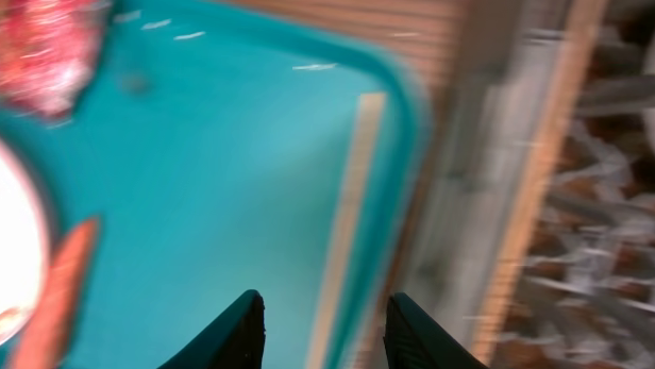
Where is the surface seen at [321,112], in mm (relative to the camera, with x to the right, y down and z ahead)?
(-4, -47, 224)

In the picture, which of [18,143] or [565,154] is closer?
[565,154]

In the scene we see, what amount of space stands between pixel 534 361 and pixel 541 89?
0.17 m

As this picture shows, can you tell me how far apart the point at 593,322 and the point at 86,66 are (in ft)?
1.20

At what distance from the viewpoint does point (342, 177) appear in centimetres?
22.8

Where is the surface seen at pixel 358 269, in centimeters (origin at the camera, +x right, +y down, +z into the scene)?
(2.1, 5.8, 23.4)

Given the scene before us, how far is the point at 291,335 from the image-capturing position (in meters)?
0.25

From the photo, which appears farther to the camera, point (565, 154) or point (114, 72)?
point (114, 72)

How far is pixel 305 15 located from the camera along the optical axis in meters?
0.22

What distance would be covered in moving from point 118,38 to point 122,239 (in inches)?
5.48

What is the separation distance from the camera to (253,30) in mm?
216

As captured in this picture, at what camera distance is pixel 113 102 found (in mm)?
233

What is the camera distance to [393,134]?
22.1 centimetres

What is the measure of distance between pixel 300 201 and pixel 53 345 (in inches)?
8.08

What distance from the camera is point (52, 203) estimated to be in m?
0.25

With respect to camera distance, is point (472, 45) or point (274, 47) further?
point (274, 47)

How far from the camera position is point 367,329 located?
0.774 ft

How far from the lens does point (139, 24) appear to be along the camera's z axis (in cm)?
22.5

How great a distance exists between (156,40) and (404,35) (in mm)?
162

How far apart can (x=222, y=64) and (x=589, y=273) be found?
0.27m

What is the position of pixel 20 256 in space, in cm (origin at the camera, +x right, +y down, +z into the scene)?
(-22.5, 5.3, 24.8)
